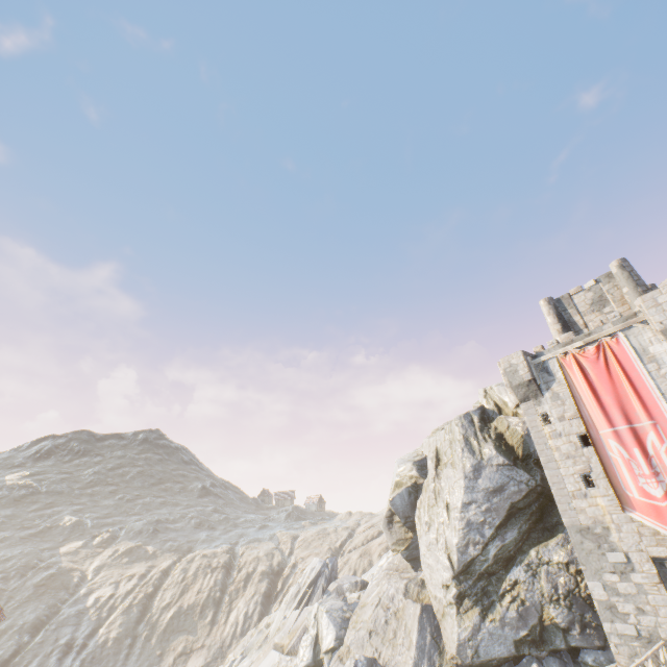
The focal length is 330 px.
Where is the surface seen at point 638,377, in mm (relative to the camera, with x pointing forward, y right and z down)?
(15969, 14596, 2121)

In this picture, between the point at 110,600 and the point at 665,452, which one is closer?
the point at 665,452

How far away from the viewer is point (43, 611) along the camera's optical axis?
4100 centimetres

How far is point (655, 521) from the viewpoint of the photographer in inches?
565

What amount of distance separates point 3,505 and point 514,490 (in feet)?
316

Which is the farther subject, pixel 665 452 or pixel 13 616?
pixel 13 616

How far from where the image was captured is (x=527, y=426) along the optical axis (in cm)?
1967

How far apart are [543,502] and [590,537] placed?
3.79 meters

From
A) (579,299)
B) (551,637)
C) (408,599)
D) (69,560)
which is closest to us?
(551,637)

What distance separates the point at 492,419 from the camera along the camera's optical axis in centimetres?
2467

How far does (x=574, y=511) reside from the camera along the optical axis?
55.5 feet

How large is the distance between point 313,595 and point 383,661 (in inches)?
518

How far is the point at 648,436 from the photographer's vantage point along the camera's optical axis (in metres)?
15.2

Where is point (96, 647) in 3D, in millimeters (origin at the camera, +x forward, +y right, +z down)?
(36219, -25749, 34125)

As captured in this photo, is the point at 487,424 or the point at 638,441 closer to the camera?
the point at 638,441

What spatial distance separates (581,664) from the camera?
665 inches

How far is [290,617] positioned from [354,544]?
71.3 ft

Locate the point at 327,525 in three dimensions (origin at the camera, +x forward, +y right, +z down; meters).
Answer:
(70.25, -1.21, 40.50)

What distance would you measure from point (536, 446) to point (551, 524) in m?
4.78

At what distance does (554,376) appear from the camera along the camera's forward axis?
1908 centimetres

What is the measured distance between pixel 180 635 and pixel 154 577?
43.4ft

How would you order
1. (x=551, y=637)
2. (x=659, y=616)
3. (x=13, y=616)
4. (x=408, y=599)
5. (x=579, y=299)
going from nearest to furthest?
1. (x=659, y=616)
2. (x=551, y=637)
3. (x=579, y=299)
4. (x=408, y=599)
5. (x=13, y=616)

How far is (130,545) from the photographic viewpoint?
59.3m
